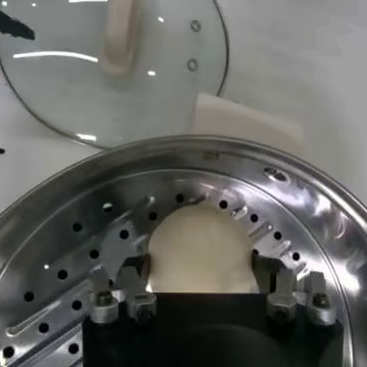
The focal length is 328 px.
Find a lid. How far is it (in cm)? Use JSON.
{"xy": [63, 69], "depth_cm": 38.8}
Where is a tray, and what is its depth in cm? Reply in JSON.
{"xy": [63, 288], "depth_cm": 22.5}
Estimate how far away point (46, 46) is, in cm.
38.7
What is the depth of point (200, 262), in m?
0.23
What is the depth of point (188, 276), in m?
0.22
